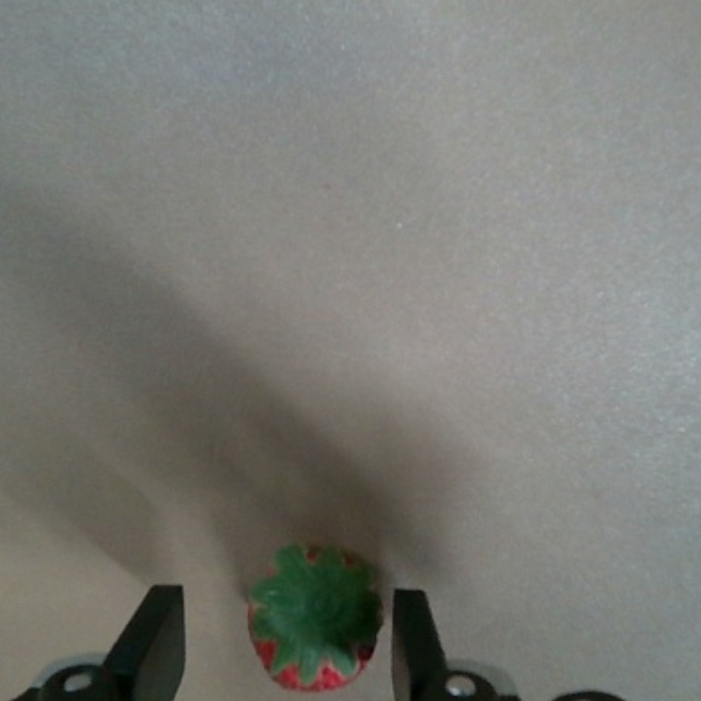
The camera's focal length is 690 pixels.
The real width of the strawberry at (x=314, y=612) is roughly 31 millimeters.
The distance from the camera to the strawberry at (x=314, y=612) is 154 millimeters.
